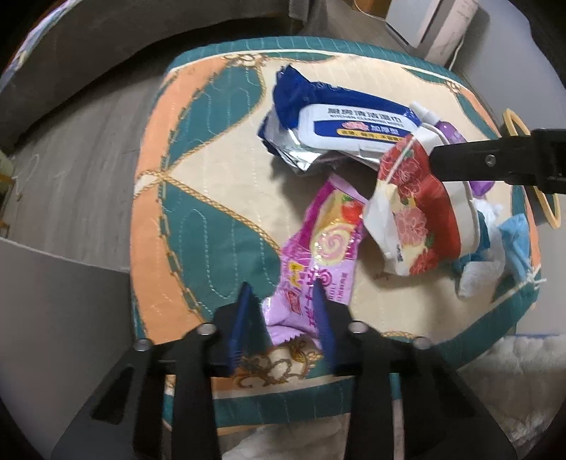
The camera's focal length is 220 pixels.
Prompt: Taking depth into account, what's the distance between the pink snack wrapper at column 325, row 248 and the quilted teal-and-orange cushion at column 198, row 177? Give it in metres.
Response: 0.106 m

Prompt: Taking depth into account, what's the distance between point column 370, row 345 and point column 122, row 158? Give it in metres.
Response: 0.602 m

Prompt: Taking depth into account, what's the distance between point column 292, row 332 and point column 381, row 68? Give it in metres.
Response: 0.311 m

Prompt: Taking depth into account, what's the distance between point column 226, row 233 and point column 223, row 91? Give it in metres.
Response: 0.148 m

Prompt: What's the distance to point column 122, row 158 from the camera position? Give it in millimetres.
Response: 414 mm

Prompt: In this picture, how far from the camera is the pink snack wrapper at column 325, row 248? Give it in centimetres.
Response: 13.0 cm

